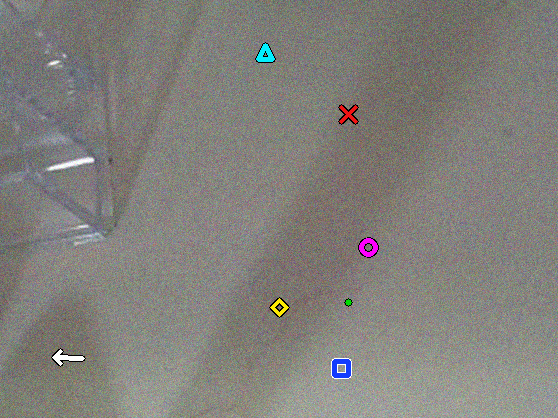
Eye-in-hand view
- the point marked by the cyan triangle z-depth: 26.2 centimeters
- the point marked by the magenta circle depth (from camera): 24.0 centimeters
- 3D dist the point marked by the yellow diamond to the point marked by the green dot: 2.5 centimeters
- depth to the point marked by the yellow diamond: 25.0 centimeters
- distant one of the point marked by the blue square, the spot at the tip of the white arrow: the spot at the tip of the white arrow
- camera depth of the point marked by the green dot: 24.1 centimeters
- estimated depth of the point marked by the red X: 24.8 centimeters
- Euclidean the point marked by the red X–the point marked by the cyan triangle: 3.9 centimeters
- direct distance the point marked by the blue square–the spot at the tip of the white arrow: 11.9 centimeters
